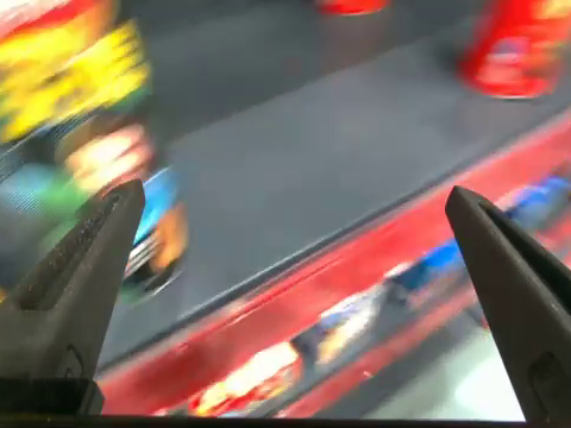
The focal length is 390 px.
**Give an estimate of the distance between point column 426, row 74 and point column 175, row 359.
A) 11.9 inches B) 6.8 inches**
A

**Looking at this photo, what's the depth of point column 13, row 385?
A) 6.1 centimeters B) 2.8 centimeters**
A

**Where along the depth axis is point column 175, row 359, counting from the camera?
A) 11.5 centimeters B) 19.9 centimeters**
B

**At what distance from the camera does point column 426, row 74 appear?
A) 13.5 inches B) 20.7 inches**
A

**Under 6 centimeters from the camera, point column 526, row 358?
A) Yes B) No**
B

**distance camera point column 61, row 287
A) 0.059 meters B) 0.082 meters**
B

